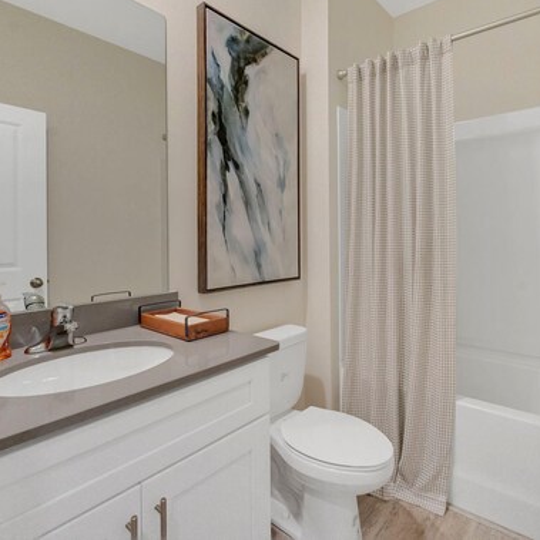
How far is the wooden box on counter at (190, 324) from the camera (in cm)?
128.3
